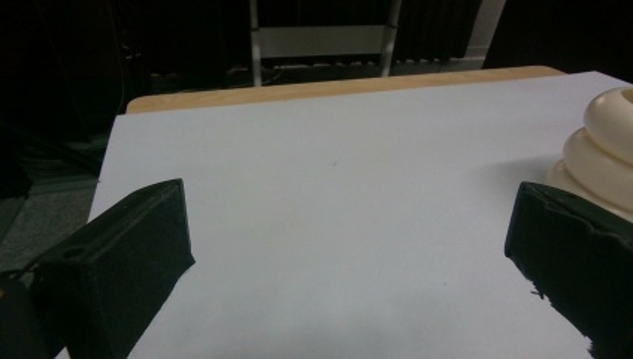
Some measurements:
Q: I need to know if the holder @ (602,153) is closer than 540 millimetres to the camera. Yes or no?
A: Yes.
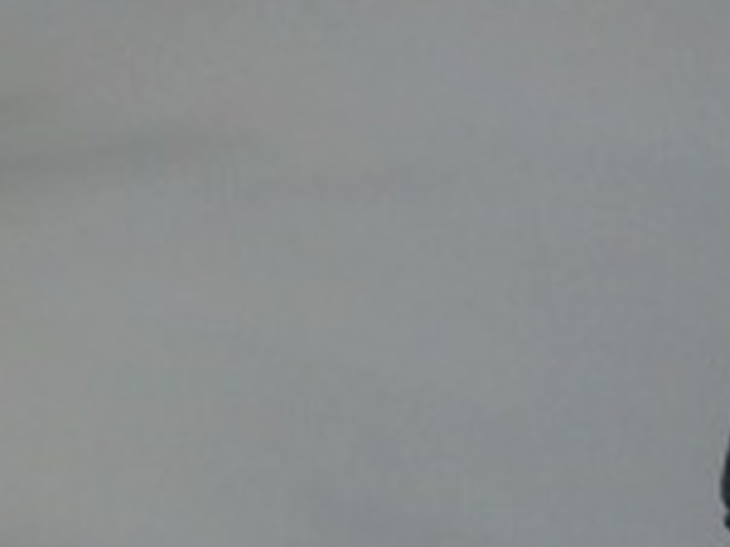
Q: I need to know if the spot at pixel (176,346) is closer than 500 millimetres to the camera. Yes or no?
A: Yes.
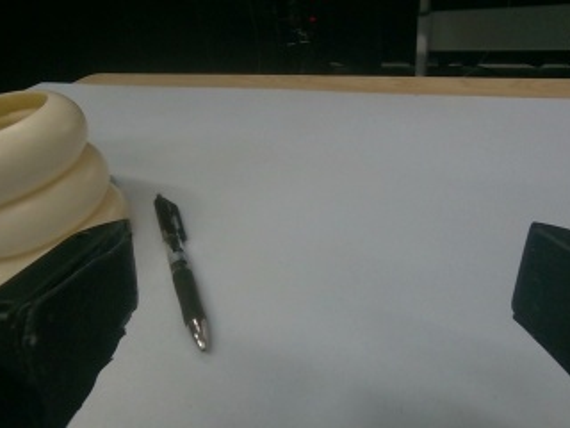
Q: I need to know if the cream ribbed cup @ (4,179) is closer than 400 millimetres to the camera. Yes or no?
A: Yes.
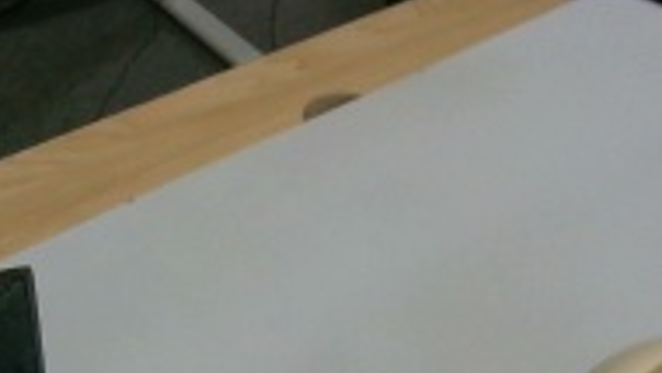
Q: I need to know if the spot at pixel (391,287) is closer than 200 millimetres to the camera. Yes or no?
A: No.
